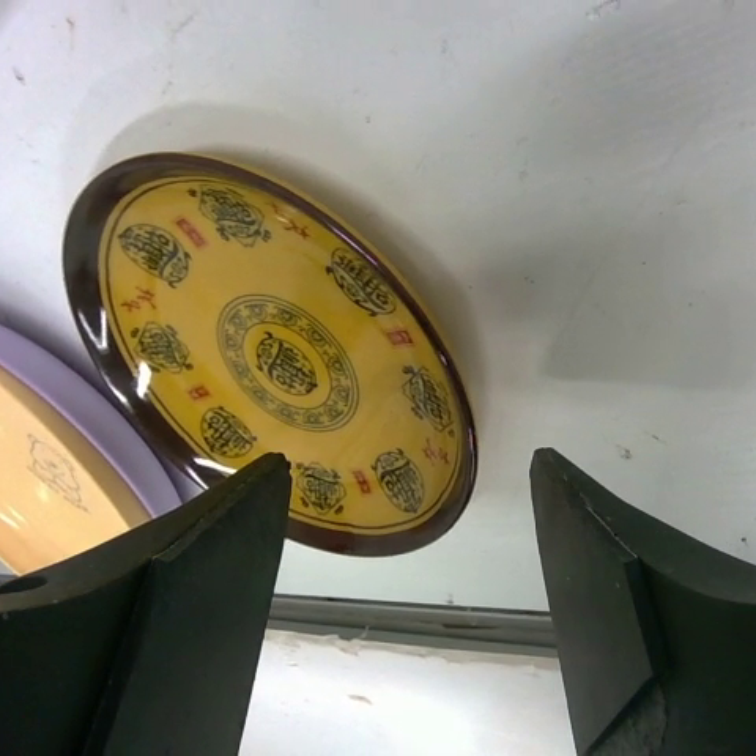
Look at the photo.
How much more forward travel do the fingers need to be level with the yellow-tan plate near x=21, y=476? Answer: 9.3 centimetres.
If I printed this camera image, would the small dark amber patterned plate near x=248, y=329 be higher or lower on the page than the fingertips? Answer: Higher.
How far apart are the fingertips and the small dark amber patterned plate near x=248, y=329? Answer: 8.3 centimetres.
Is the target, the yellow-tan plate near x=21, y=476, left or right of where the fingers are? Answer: Left.
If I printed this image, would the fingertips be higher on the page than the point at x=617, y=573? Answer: Yes.
